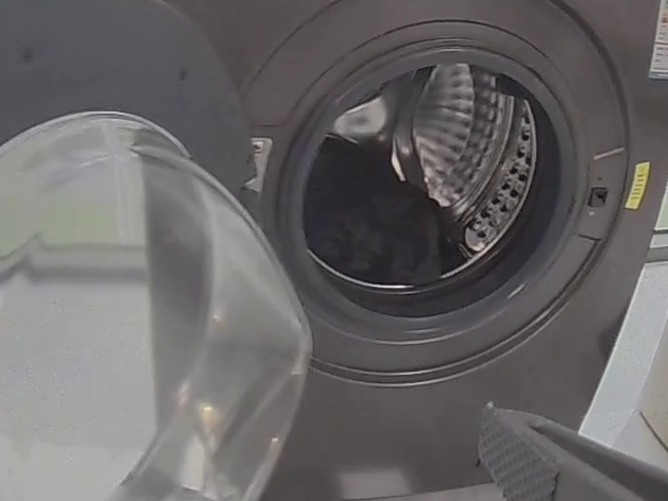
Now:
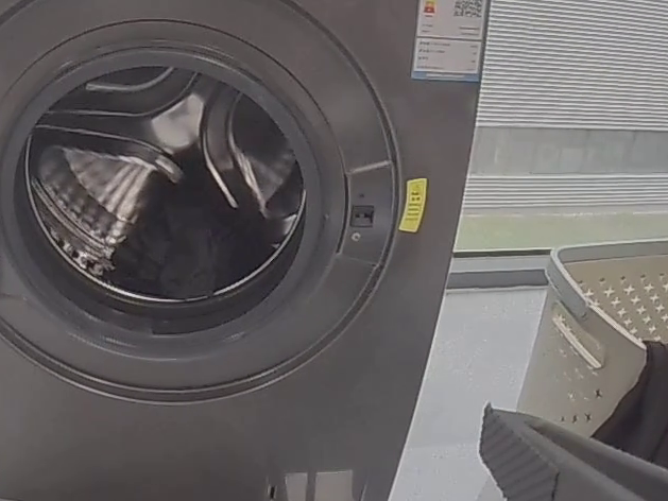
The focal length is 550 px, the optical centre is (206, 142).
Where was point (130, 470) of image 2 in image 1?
[355, 456]
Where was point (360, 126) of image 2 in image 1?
[605, 118]
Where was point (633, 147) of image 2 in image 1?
out of view
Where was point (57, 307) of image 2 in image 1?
[318, 299]
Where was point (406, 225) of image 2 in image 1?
[629, 204]
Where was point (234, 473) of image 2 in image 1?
[449, 447]
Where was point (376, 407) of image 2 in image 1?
[578, 369]
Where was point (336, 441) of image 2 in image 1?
[540, 405]
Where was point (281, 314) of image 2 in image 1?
[523, 289]
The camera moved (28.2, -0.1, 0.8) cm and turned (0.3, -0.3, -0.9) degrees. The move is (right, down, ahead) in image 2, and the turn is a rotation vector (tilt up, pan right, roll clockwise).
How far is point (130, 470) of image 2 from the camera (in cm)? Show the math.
Same point in image 1: (355, 456)
Lens distortion: too large to triangulate
Depth by eye ~ 62.0 cm
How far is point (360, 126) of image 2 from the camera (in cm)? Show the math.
Same point in image 1: (605, 118)
Lens distortion: too large to triangulate
Depth by eye ~ 48.8 cm
